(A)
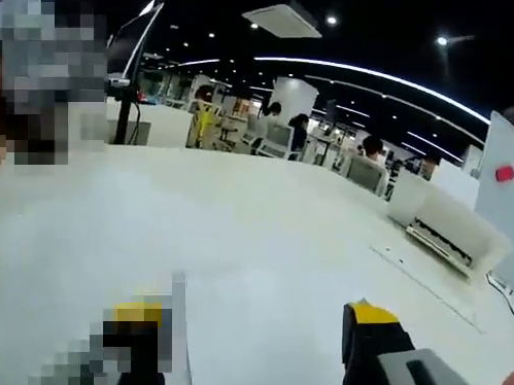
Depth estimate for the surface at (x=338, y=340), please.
0.12 m

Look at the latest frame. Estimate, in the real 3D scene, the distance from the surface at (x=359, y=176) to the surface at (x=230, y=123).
3.16 m

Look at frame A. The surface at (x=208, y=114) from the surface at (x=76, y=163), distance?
2.27 m

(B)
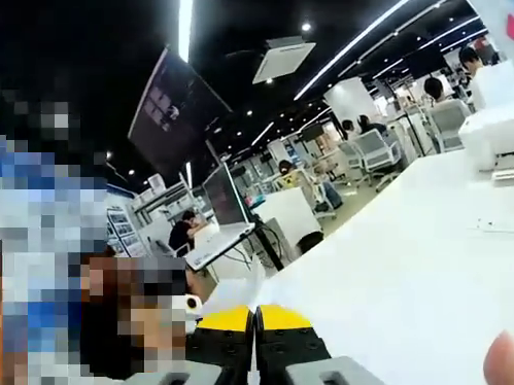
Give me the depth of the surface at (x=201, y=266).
0.66 m

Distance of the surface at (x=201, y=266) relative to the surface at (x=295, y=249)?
1.55 m

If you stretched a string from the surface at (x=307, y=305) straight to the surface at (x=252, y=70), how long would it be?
3.52 m

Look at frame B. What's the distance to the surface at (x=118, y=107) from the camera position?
2.39 m

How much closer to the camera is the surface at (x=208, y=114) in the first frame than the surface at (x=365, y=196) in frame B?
0.76 m

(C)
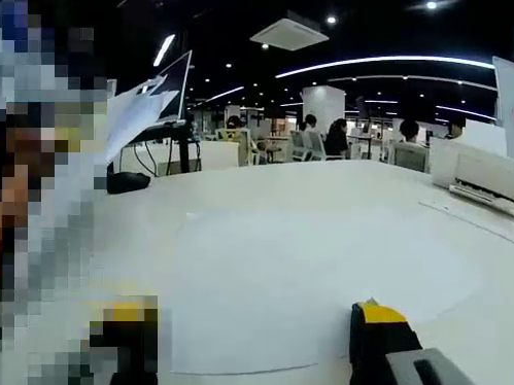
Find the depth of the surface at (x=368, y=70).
4.16 m

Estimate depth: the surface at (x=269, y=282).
0.14 m

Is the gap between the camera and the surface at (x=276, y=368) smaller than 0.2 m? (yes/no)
yes

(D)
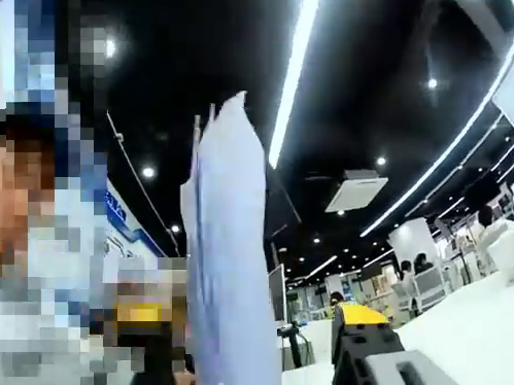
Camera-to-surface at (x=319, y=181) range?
3.44 m

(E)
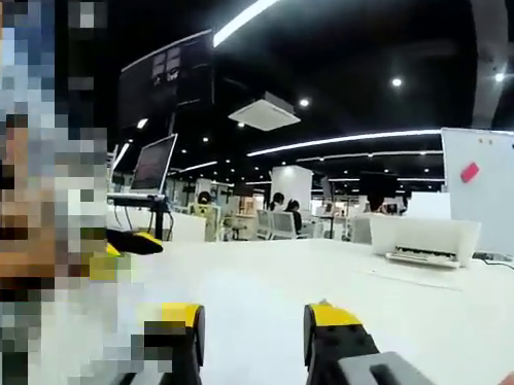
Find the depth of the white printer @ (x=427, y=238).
0.56 m

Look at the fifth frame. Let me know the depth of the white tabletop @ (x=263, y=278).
0.38 m

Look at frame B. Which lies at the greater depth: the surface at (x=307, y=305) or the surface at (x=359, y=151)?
the surface at (x=359, y=151)

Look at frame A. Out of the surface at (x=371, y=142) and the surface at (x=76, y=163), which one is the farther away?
the surface at (x=371, y=142)

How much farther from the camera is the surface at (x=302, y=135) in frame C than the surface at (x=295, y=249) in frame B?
1.37 m

